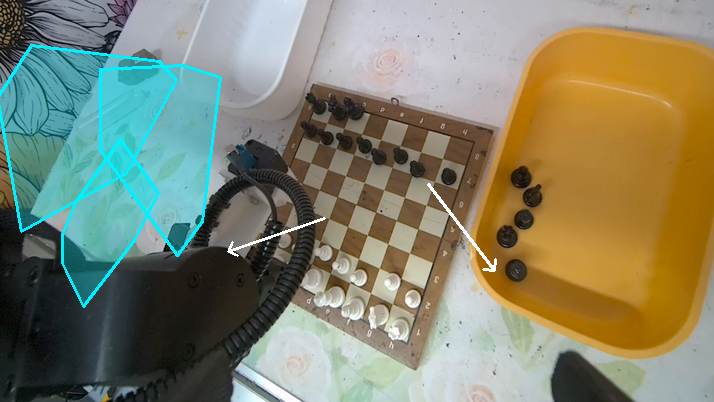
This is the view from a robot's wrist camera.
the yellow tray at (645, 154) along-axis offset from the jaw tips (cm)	23
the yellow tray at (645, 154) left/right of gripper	right
